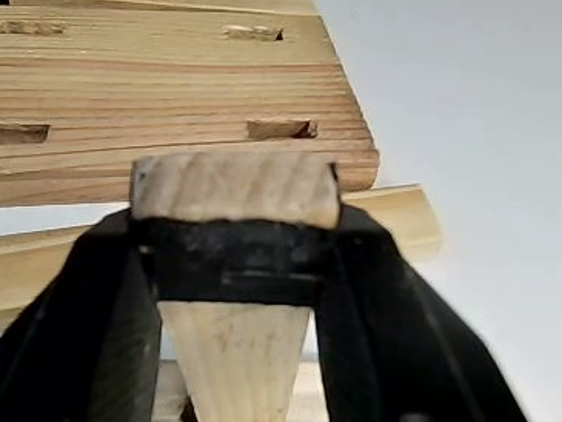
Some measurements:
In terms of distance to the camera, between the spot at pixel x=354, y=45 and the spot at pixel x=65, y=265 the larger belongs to the spot at pixel x=354, y=45.
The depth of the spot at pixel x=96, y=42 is 26 cm.
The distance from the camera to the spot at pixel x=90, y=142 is 22 cm.
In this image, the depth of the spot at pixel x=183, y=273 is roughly 8 cm.
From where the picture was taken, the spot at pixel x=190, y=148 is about 23 cm away.
